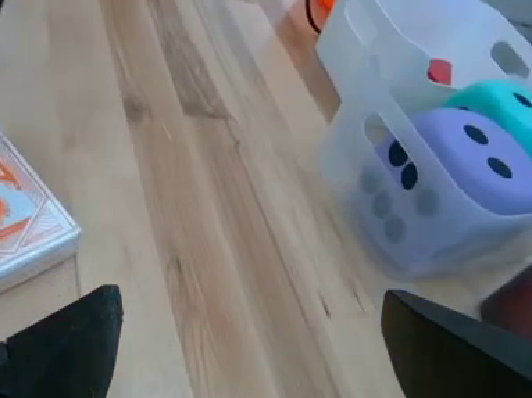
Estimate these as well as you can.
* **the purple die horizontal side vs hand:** Right.
